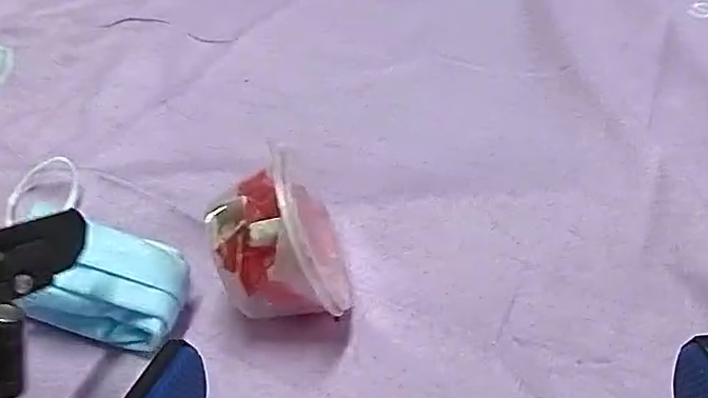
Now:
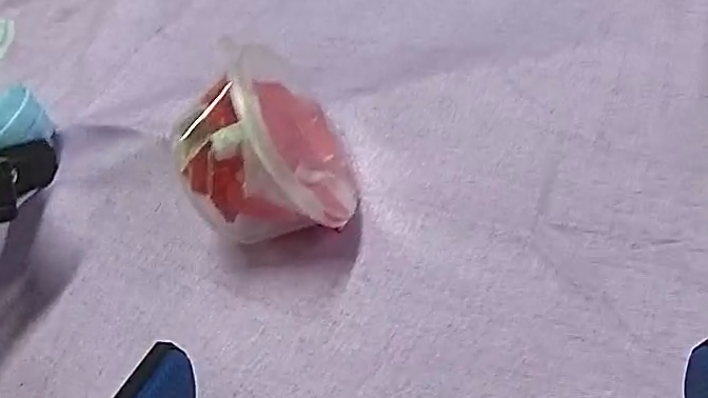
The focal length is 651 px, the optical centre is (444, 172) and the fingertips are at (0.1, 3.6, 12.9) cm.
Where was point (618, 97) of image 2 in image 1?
[576, 239]
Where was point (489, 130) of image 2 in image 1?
[466, 252]
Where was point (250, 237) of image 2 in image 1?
[256, 313]
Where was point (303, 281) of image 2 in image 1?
[301, 358]
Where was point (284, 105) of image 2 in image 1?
[307, 206]
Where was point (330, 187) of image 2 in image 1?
[334, 281]
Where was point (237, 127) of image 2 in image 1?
[277, 222]
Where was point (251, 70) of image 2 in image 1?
[290, 172]
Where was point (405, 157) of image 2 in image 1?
[393, 264]
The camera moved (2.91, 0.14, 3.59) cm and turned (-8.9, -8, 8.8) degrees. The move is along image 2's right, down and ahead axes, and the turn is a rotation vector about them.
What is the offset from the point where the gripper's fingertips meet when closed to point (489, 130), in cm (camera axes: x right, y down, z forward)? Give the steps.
Same point in image 1: (466, 252)
Lens distortion: small
With the camera's turn undone = (466, 252) rotated by (8.9, 8, -8.8) degrees = (562, 140)
Disparity in x = 562 − 489 = 73 px
Pixels from centre = 562 − 444 = 118 px
Depth = (focal length × move right − pixels from centre × move ahead) / disparity = (651 × 2.91 − 118 × 3.59) / 73 = (1894.41 − 423.62) / 73 = 1470.79 / 73 = 20.1 cm
Right of the camera = (x − centre x) × depth / focal length = (489 − 444) × 20.1 / 651 = 1.4 cm
Down from the camera = (y − centre y) × depth / focal length = (130 − 172) × 20.1 / 651 = -1.3 cm
From the fingertips = (right, down, depth) − fingertips = (1.4, -1.3, 20.1) − (0.1, 3.6, 12.9) = (1.3, -4.9, 7.2) cm
Between the fingers? no
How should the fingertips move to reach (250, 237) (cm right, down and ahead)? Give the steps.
Same point in image 1: (256, 313)
Lens distortion: small
With the camera's turn undone = (256, 313) rotated by (8.9, 8, -8.8) degrees = (369, 226)
Disparity in x = 369 − 250 = 119 px
Pixels from centre = 369 − 444 = -75 px
Depth = (focal length × move right − pixels from centre × move ahead) / disparity = (651 × 2.91 − (-75) × 3.59) / 119 = (1894.41 − (-269.25)) / 119 = 2163.66 / 119 = 18.2 cm
Right of the camera ≈ -5.6 cm
Down from the camera ≈ 1.9 cm
From the fingertips = (right, down, depth) − fingertips = (-5.6, 1.9, 18.2) − (0.1, 3.6, 12.9) = (-5.7, -1.7, 5.3) cm
Between the fingers? no
